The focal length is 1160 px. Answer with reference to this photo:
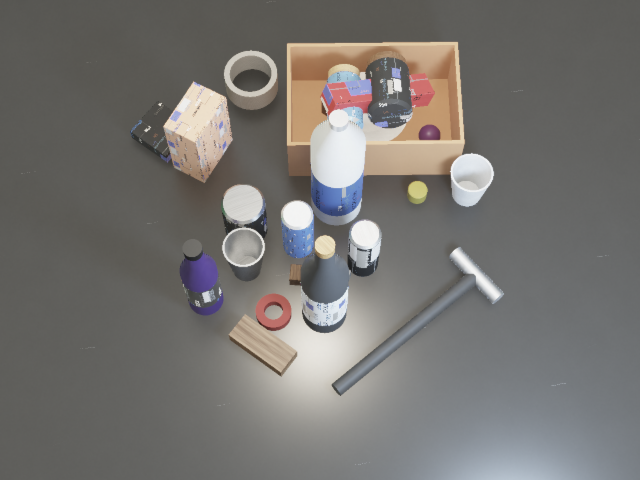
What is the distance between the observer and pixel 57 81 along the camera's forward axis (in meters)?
2.147

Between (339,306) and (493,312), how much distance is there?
28.9 centimetres

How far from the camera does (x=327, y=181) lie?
6.159ft

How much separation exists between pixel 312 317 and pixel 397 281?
18.3 centimetres

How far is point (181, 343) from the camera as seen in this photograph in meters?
1.953

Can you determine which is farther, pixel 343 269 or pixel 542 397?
pixel 542 397

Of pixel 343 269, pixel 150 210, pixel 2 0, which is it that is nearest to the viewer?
pixel 343 269

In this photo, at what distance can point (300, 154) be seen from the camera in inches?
78.49

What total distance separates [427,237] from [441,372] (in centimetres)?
24.4

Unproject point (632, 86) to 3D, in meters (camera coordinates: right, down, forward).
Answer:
(0.577, -0.284, 2.142)

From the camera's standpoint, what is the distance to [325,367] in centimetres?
193.7

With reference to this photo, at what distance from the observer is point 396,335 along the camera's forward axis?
193.2cm

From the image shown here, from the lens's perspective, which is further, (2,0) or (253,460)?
(2,0)

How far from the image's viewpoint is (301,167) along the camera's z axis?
2.041m

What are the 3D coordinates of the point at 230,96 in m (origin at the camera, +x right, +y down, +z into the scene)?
(-0.163, -0.262, 2.116)

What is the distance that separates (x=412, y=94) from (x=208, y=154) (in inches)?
14.53

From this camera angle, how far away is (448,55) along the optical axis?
2.069m
